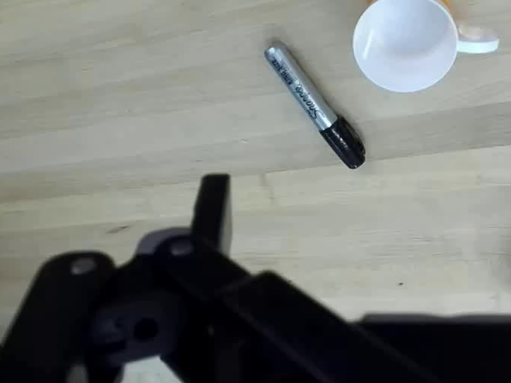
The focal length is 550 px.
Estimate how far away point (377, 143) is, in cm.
52.6
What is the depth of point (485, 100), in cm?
48.0
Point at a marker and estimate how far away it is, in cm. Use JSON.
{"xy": [337, 131], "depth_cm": 50.8}
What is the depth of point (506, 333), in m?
0.094
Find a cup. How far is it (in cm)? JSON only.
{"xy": [410, 37], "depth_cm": 39.4}
